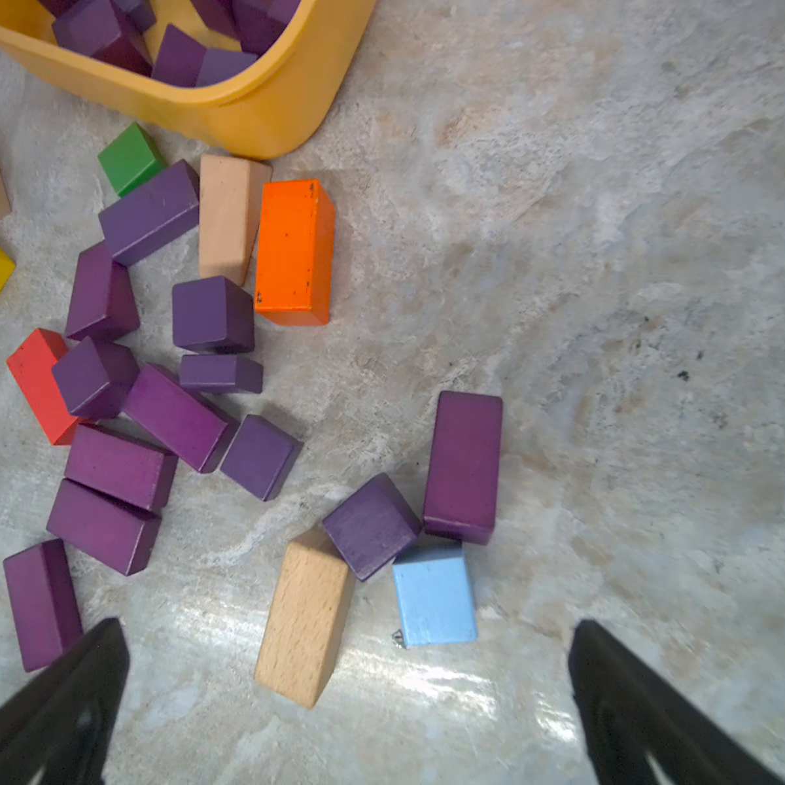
Reading the picture downward from its upper edge, which comes last, the light blue cube at (432, 576) or the orange block at (296, 216)?
(A) the orange block (B) the light blue cube
B
Tapping the storage bin at (257, 116) on its right edge sends it which way, toward the centre or away from the centre of the image?
(A) toward the centre (B) away from the centre
B
Reading this photo right to left, which comes first, the purple brick at (462, 486) or the orange block at (296, 216)?
(A) the orange block (B) the purple brick
B
Between the purple brick at (462, 486) and the orange block at (296, 216), which would max() with key set to pixel x return, the purple brick at (462, 486) or the orange block at (296, 216)?
(A) the orange block (B) the purple brick
B
